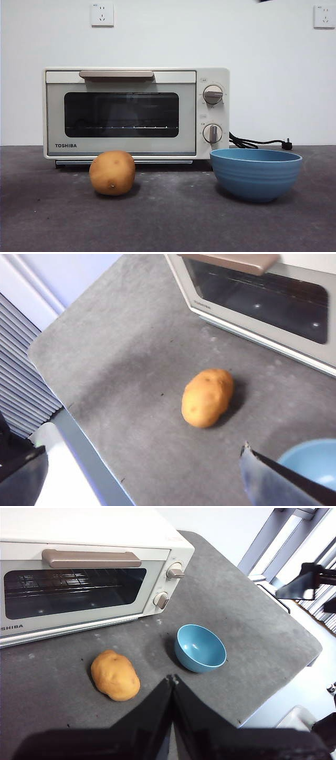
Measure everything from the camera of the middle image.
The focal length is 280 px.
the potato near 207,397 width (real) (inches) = 2.6
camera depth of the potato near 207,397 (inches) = 15.0
